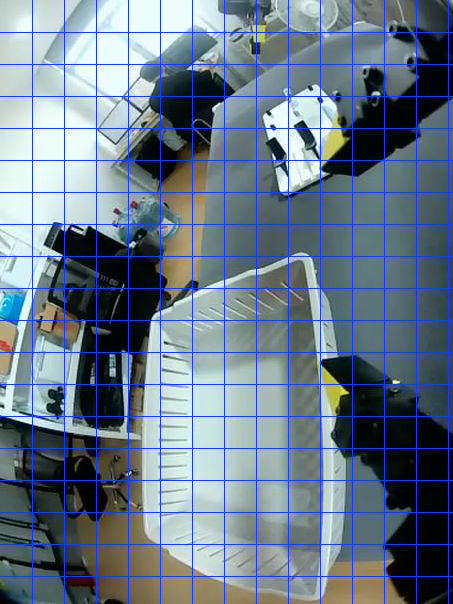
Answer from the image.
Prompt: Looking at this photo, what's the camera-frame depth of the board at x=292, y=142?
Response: Looks like 14.9in.

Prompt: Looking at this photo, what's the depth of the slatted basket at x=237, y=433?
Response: 11.5in, roughly.

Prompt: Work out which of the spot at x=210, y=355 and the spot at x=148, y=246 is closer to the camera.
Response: The closer one is the spot at x=210, y=355.

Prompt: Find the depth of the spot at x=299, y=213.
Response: 13.1in, roughly.

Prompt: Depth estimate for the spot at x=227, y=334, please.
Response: Looks like 13.9in.

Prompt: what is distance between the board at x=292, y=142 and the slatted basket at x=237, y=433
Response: Just about 18.5in.

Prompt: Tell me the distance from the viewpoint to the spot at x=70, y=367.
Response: 54.3in.

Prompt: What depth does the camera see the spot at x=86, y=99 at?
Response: Maybe 81.8in.

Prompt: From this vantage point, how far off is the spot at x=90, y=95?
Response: It's roughly 80.9in from the lens.

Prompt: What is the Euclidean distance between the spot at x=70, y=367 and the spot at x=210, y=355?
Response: I'd say 57.3in.

